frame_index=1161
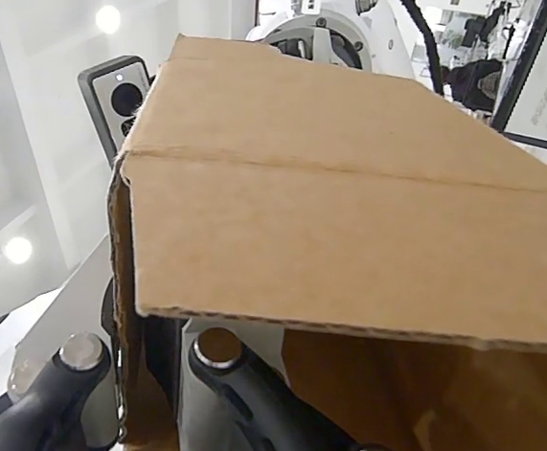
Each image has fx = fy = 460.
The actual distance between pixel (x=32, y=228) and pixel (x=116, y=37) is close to 238 centimeters.
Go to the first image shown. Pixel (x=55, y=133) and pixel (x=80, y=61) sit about 84 centimeters from each other.
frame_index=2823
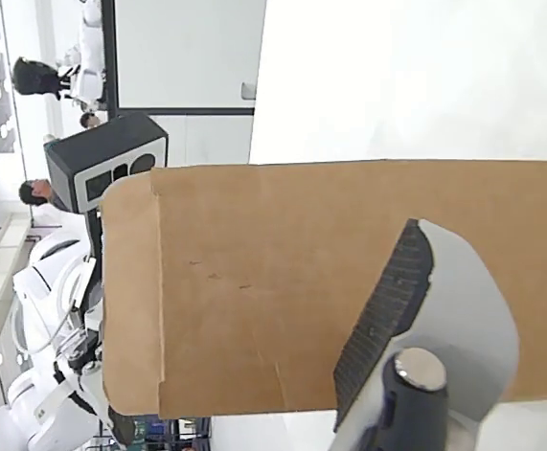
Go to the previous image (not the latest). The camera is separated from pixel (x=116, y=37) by 504 centimeters.
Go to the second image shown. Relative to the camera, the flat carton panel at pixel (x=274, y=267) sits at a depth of 13 centimeters.
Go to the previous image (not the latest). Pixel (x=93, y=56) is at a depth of 482 centimeters.
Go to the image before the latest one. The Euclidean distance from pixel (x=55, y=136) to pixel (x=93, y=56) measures 103 centimeters.
